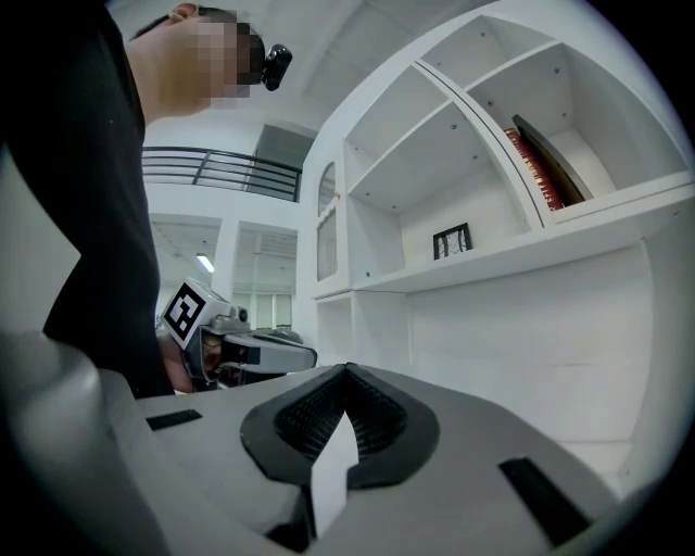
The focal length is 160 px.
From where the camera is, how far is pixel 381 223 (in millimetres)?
576

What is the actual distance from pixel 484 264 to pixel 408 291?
0.334 meters

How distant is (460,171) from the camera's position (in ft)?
1.237

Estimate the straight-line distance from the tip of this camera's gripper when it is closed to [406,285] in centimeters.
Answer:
33.4

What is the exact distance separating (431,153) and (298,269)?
1.844m

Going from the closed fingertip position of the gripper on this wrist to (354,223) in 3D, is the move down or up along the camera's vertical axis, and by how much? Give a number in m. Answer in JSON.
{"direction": "up", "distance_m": 0.239}

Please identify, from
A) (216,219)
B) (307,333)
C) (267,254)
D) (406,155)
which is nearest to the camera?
(406,155)

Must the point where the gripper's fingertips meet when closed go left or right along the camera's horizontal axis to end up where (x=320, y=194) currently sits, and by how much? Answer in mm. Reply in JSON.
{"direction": "left", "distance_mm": 117}

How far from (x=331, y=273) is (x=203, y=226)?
2.869m

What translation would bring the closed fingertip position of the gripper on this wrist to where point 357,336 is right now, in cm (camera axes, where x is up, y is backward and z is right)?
(-9.6, -32.5, 3.8)

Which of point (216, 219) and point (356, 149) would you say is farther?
point (216, 219)

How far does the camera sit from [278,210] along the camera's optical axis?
7.029 feet

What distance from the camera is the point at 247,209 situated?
74.75 inches

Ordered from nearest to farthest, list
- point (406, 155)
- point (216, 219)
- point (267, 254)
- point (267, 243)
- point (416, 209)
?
point (406, 155) → point (416, 209) → point (216, 219) → point (267, 243) → point (267, 254)

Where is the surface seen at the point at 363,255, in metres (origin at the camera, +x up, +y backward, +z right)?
(0.079, -0.495, 0.052)

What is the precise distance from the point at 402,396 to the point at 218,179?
3292 mm

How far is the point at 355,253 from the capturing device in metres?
0.481

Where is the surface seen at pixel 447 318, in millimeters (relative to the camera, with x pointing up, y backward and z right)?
(-116, -452, 315)

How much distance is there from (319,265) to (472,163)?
636mm

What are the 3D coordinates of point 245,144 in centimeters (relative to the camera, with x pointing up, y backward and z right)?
(266.9, -232.9, -196.3)

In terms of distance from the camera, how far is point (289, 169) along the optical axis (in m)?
2.573

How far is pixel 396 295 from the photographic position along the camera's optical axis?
54.5 cm

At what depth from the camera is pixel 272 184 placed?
96.04 inches

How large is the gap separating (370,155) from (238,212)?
6.437 feet

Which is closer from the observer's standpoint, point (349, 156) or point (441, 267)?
point (441, 267)

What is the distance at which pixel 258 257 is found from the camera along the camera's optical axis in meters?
3.234

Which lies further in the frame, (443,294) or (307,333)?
(307,333)
